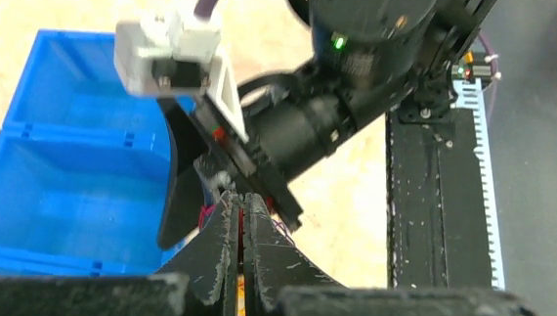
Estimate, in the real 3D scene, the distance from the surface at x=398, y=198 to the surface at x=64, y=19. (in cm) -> It comes to 61.8cm.
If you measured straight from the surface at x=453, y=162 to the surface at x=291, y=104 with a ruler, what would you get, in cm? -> Roughly 40.0cm in a straight line.
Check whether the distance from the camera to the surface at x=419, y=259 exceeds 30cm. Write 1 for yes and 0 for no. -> 1
